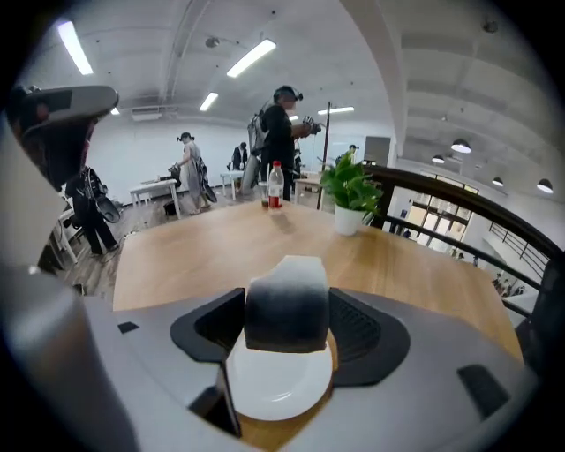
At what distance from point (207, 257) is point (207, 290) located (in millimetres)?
108

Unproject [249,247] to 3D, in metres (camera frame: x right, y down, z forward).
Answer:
(-0.100, 0.063, 0.364)

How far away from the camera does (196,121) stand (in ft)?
13.563

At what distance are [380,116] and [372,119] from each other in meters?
0.337

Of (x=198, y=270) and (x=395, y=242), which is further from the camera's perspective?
(x=395, y=242)

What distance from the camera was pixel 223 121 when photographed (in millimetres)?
4598

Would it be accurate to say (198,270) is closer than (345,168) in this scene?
Yes

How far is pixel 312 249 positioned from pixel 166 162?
260.16 inches

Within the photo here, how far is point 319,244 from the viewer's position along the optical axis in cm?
39.0

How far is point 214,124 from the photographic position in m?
4.685

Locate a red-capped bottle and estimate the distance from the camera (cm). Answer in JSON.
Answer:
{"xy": [275, 188], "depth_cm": 53.3}

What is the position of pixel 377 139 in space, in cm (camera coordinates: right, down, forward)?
(347.9, -322.4, 396.0)

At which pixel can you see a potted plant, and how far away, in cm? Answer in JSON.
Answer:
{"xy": [350, 199], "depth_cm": 38.0}

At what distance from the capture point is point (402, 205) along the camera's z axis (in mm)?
5357

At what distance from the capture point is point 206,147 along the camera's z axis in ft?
15.983

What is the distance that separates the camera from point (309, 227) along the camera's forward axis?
0.489m

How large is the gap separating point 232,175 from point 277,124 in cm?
277.8

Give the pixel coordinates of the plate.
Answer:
(278,393)

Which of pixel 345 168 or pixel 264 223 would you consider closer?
pixel 345 168

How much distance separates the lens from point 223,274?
0.267 meters
